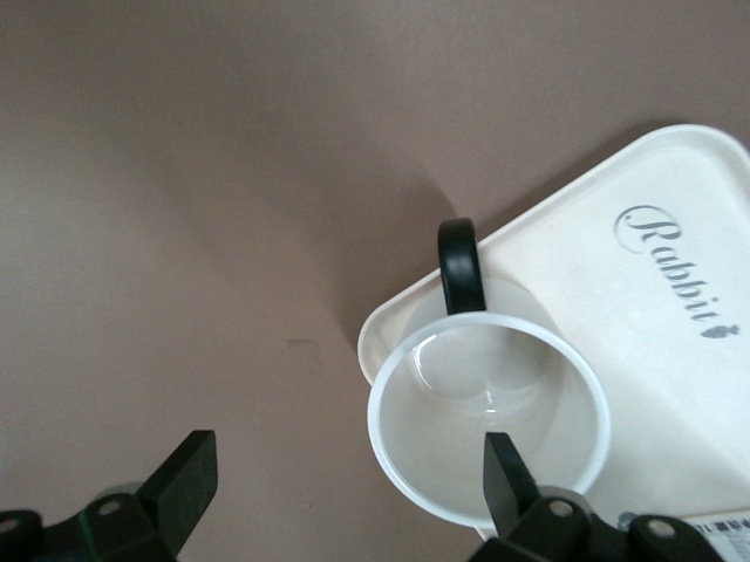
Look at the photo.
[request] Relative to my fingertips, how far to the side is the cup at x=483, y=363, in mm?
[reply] 70 mm right
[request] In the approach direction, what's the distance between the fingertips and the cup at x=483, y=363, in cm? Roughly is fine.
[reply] 10 cm
